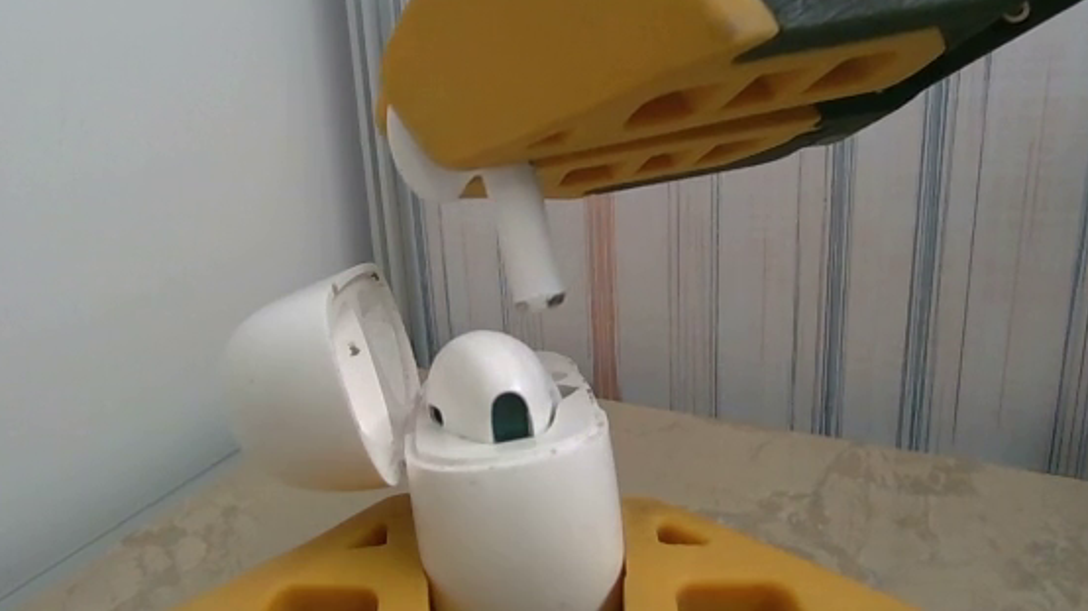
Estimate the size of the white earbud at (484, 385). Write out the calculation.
Actual size ≈ 1.3 cm
Endpoints: (432, 368), (555, 409)
Size in the image = √((555 - 432)² + (409 - 368)²) = 130 px
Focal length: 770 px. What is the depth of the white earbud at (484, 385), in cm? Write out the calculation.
Depth = focal length · actual size / size in the image = 770 · 1.3 / 130 = 7.7 cm
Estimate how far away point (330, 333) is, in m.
0.08
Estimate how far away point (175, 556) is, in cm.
55.4
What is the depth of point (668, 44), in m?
0.07
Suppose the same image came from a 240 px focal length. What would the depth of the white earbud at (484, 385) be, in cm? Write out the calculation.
Depth = focal length · actual size / size in the image = 240 · 1.3 / 130 = 2.4 cm
